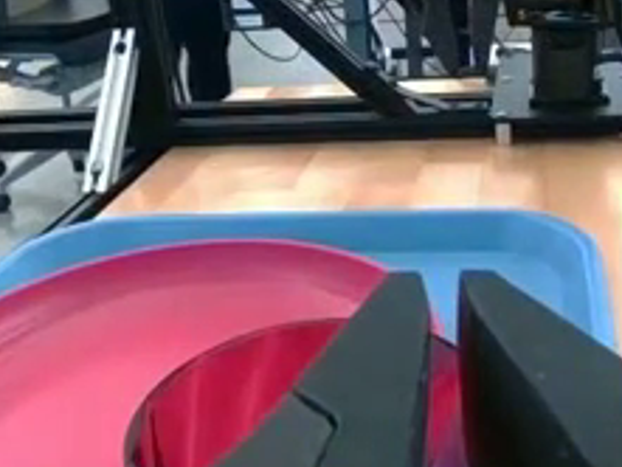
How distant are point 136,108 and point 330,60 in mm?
153

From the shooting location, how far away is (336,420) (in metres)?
0.070

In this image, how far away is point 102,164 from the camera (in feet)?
2.142

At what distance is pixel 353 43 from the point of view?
70.1cm

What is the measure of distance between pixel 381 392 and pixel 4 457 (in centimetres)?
36.4

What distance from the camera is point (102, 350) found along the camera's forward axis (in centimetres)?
47.0

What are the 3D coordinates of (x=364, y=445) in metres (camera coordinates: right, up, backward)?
(0.004, -0.015, -0.066)

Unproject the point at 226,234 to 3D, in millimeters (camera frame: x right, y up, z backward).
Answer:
(-49, 0, -553)

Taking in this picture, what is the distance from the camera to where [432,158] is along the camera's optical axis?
0.662m

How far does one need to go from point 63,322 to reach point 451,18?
263mm

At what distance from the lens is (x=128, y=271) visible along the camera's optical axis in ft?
1.686

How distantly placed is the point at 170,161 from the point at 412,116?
0.624ft

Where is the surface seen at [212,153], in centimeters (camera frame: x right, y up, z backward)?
(-7.6, 6.4, -72.4)

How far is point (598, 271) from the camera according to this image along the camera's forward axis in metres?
0.449

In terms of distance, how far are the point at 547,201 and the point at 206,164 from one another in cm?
26.6

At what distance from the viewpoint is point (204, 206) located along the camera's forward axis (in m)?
0.629

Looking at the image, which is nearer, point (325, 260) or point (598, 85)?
point (325, 260)

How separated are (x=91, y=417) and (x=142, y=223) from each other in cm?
16.7

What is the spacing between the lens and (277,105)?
2.439 ft
